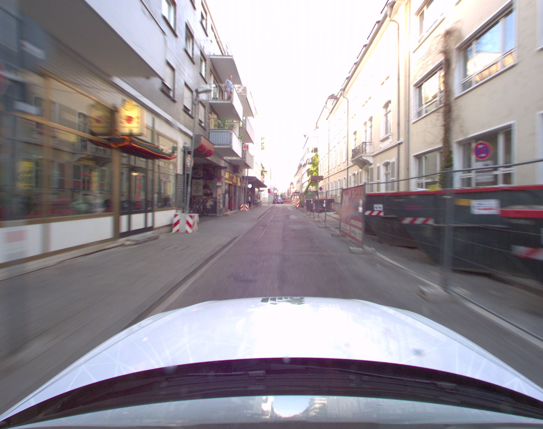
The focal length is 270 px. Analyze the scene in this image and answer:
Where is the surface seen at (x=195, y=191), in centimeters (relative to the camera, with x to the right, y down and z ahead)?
(-589, -180, 2072)

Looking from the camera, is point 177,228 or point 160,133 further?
point 177,228

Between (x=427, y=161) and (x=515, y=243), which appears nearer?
(x=515, y=243)

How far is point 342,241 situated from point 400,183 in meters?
8.65

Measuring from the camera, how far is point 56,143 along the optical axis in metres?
19.7

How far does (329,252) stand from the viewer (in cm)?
728

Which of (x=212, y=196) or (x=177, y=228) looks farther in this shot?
(x=212, y=196)

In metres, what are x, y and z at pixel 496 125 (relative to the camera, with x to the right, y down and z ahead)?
(7.59, -2.97, 8.59)

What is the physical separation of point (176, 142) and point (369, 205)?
841 cm

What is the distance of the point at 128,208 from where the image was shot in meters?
7.91

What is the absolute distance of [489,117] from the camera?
350 inches

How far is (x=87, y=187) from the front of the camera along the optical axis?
6.97 meters

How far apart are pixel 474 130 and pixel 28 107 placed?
1242 cm

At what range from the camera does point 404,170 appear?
15.2 meters

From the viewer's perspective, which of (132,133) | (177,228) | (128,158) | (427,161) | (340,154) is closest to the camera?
(132,133)

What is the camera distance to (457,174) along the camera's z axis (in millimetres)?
10843

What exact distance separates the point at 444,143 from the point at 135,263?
12296mm

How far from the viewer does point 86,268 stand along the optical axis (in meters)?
5.36

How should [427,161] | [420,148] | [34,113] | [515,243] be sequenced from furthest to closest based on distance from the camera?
[427,161] > [420,148] > [515,243] > [34,113]

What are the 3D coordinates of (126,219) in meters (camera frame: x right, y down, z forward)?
(-4.27, 0.14, 7.96)

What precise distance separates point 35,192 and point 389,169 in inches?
703

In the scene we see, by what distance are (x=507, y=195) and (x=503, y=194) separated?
0.20ft

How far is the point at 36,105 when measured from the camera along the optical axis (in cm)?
257
